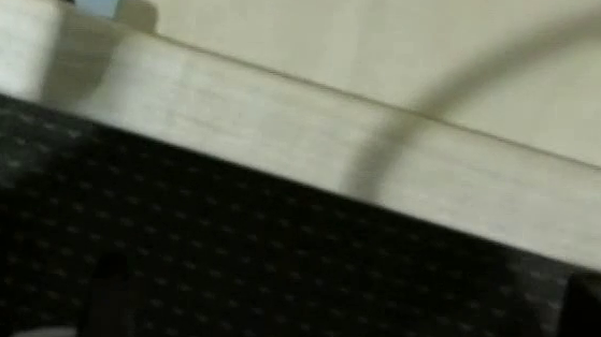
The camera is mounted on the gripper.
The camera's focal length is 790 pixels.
**How far into the scene is the surface at <572, 73>, counting from the camera, in mm? Just the number.**
172

**Check: the surface at <49, 247> nearer than 360 mm to camera? (Y/N)**
N

**From the camera's point of view, how much farther is the surface at <254, 152> than the surface at <113, 296>, in mm? Just the number.**
34

**How far does the surface at <147, 102> lie from the point of view of this shot, in mm? Just the number.**
163

